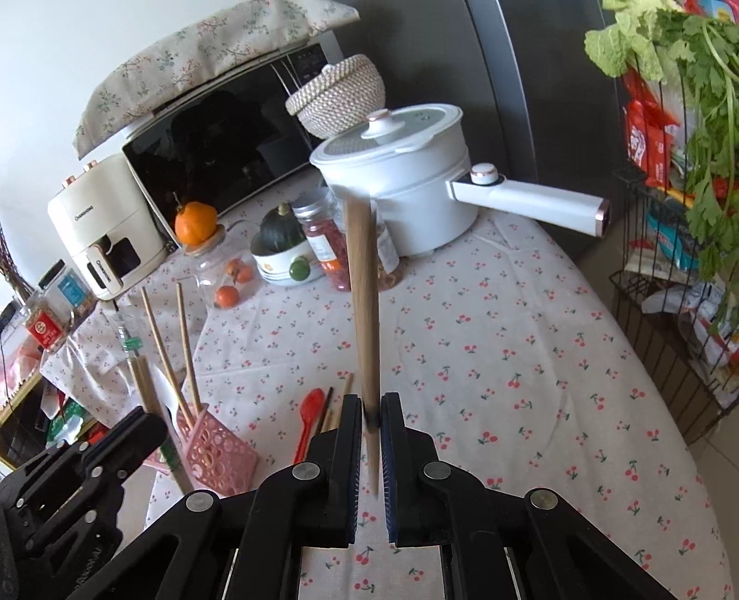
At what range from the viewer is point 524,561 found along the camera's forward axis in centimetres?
5.6

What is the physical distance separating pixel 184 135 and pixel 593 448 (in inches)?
30.39

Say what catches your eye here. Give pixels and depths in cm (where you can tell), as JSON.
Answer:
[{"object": "tablecloth", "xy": [507, 369], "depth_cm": 32.7}, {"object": "pink holder", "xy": [217, 455], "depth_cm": 29.3}, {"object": "bare chopsticks", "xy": [365, 323]}, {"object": "red spoon", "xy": [308, 416], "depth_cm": 36.8}]

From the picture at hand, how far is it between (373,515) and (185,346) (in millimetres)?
221

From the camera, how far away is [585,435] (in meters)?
0.24

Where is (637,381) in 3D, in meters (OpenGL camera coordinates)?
(0.255, -0.068, -0.249)

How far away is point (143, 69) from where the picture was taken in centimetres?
39.8

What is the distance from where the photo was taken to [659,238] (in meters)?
0.32

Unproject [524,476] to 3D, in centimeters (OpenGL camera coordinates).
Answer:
(12.9, -14.0, -24.2)

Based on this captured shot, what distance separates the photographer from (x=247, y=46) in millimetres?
469

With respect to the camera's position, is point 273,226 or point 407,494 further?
point 273,226

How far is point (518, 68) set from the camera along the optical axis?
431 millimetres

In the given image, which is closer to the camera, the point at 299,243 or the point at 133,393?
the point at 299,243

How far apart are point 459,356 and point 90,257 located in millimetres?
714

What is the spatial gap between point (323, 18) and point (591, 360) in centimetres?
72.1

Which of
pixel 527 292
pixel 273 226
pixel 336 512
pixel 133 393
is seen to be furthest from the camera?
pixel 133 393

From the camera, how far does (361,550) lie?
0.790 ft

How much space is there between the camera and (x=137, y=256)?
63.0cm
